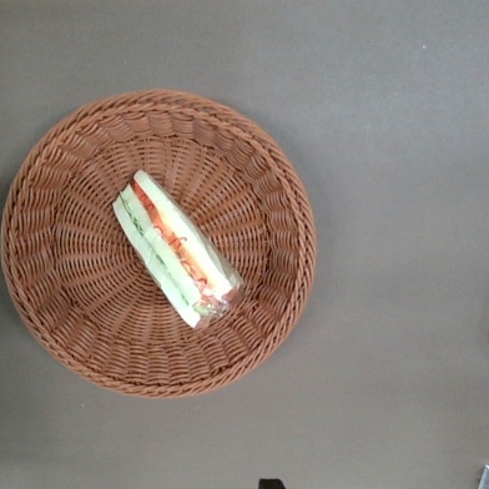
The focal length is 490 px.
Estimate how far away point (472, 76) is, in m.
0.447
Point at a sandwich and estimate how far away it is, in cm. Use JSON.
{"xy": [172, 248], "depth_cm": 40.6}
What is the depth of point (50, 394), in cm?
56.7
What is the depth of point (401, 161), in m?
0.473
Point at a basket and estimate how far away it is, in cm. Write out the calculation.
Pixel: (53, 301)
Edges: (0, 243), (316, 243)
Span in pixels = 316 − 0 = 316 px
True span ≈ 29.0 cm
Depth = focal length × true span ÷ span in pixels = 490 × 29.0 ÷ 316 = 45.0 cm
